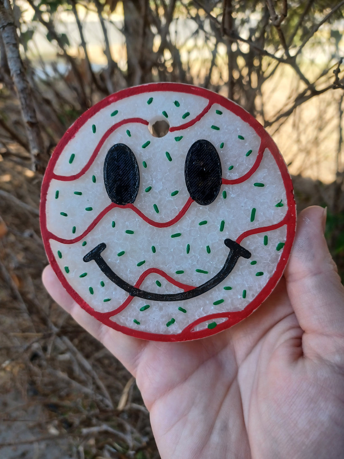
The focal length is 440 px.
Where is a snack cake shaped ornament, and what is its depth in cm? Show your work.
Pixel: (167, 211)
Edges: (106, 97), (227, 327)
Apparent span = sqrt((227 - 106)**2 + (327 - 97)**2) = 260 px
Physical span ~ 9.4 cm
Distance = focal length * physical span / apparent span = 440 * 9.4 / 260 = 15.9 cm
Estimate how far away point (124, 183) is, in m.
0.16
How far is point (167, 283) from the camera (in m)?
0.16
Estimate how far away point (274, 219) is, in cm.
15.5
